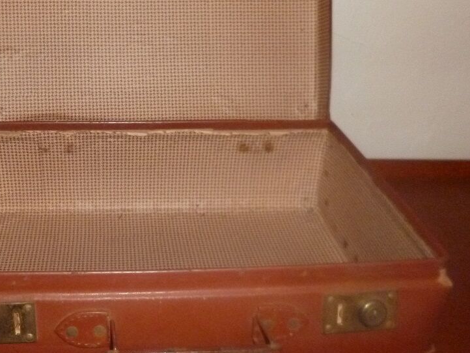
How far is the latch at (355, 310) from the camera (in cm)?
51.6
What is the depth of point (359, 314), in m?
0.51
